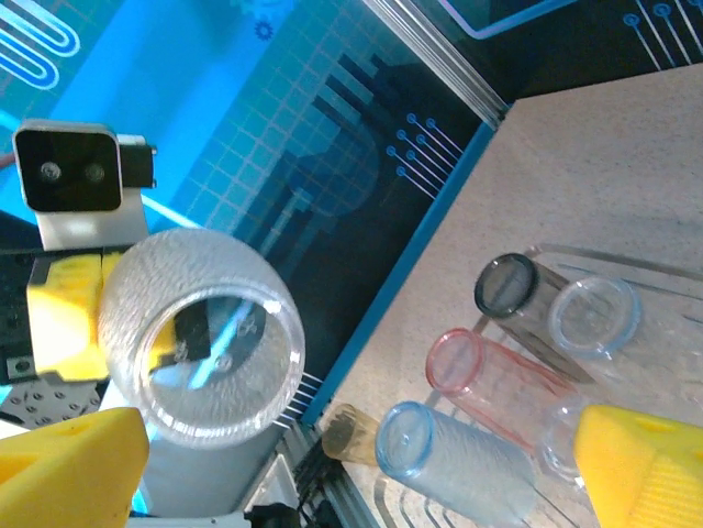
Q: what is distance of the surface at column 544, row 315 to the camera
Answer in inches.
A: The z-distance from the camera to the surface at column 544, row 315 is 13.6 inches.
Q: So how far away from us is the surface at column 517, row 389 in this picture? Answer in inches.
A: The depth of the surface at column 517, row 389 is 14.2 inches.
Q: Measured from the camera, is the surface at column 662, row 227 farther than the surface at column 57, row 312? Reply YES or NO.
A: YES
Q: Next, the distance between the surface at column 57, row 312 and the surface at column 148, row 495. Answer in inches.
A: The segment joining the surface at column 57, row 312 and the surface at column 148, row 495 has a length of 30.3 inches.
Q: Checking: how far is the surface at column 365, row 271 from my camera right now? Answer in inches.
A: The surface at column 365, row 271 lies at roughly 33.1 inches from the camera.
